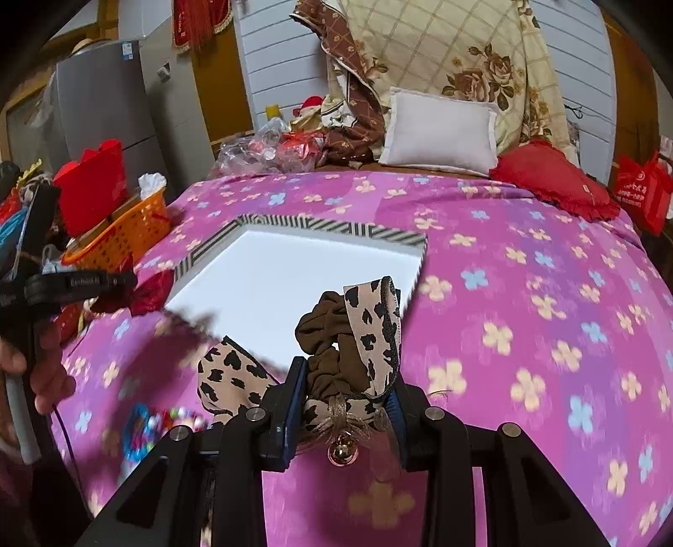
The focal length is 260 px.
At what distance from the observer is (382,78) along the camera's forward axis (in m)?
0.71

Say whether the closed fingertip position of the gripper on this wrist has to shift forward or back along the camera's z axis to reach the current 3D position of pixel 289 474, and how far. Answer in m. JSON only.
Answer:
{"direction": "forward", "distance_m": 0.034}

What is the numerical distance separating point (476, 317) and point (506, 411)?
10.9 cm

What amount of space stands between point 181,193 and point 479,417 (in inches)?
77.61

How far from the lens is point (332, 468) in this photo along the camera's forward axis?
165mm

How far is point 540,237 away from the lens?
1.141 feet

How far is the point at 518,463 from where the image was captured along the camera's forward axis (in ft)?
0.15

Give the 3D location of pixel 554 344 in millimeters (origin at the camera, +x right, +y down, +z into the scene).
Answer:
(233, 49, 205)

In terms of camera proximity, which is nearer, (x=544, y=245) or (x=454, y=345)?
(x=454, y=345)

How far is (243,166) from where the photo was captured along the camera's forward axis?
787 mm

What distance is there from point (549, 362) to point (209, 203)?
79.5cm

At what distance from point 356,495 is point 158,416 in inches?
7.59

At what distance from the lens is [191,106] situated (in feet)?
3.35

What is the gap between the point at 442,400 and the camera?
19.4 cm

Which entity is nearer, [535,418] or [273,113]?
[535,418]

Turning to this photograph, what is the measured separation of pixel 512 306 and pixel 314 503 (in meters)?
0.28

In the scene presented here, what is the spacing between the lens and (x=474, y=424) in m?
0.17

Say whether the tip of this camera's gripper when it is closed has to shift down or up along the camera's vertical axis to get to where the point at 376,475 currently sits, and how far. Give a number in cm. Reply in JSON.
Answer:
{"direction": "down", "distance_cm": 9.0}

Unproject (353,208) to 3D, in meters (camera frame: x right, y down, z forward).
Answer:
(0.026, -0.159, 0.436)

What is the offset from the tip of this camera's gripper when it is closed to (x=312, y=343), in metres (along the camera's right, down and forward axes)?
(-0.015, -0.012, 0.009)

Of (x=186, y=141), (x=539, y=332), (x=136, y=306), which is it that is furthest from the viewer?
(x=186, y=141)

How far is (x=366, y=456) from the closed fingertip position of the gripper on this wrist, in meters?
0.09

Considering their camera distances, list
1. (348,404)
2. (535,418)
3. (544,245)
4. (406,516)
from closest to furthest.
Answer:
1. (348,404)
2. (406,516)
3. (535,418)
4. (544,245)

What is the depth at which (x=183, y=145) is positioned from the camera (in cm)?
122.3

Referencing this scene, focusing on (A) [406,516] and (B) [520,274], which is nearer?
(A) [406,516]

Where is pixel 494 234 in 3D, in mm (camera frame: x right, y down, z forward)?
(257, -107, 365)

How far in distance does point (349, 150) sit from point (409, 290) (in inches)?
27.12
